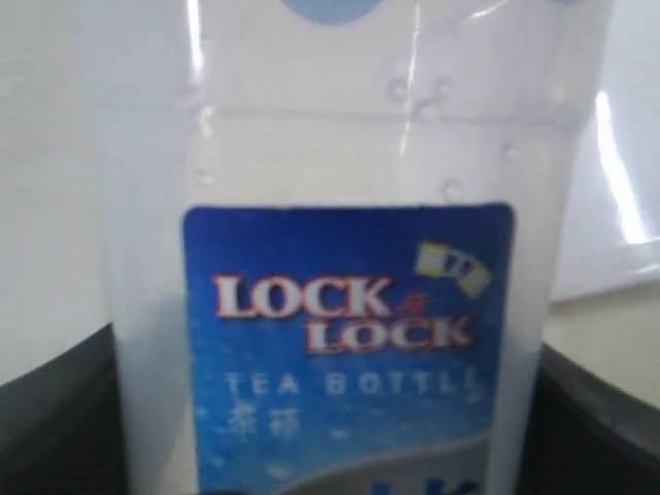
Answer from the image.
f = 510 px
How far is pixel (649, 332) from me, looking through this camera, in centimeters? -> 20.7 cm
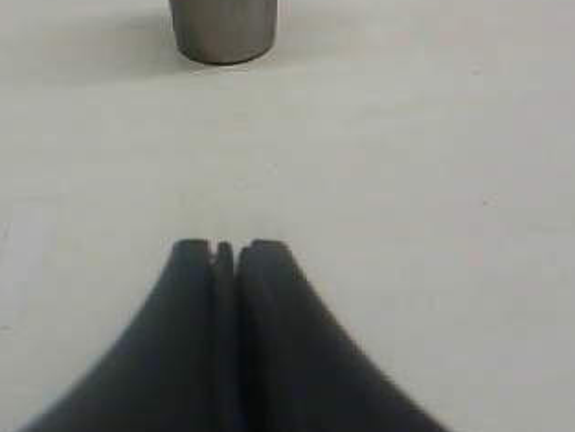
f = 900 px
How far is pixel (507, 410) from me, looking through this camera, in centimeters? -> 32.9 cm
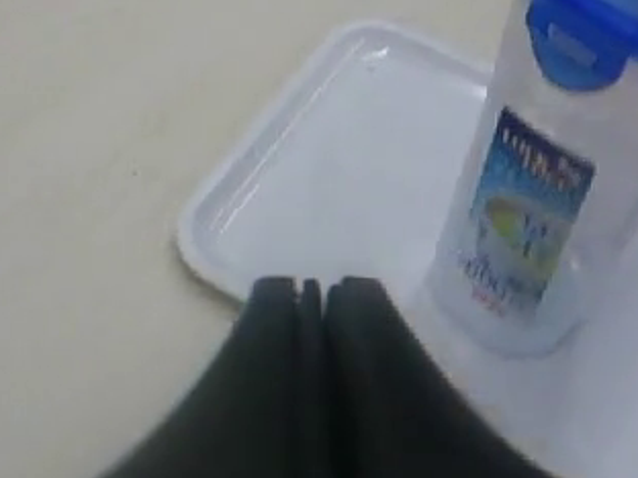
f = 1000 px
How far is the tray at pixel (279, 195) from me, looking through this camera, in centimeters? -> 46.0 cm
